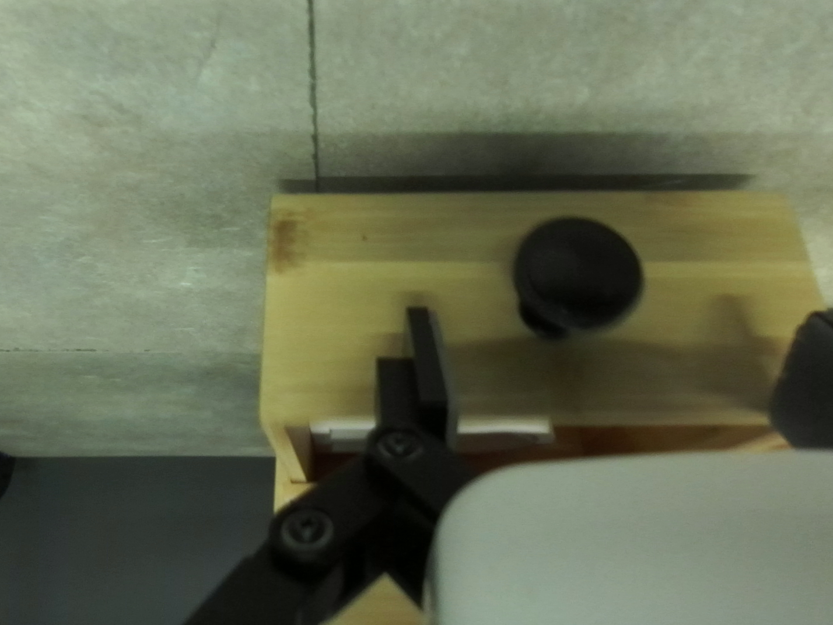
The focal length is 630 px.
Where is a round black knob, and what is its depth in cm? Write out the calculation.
Location: (579, 275)
Opposite edges: (515, 288), (638, 261)
Size in the image = √((638 - 515)² + (288 - 261)²) = 126 px
True size ≈ 3.2 cm
Depth = focal length · true size / size in the image = 630 · 3.2 / 126 = 16.0 cm
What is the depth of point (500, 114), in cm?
17.1
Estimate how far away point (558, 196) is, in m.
0.183
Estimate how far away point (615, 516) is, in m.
0.073
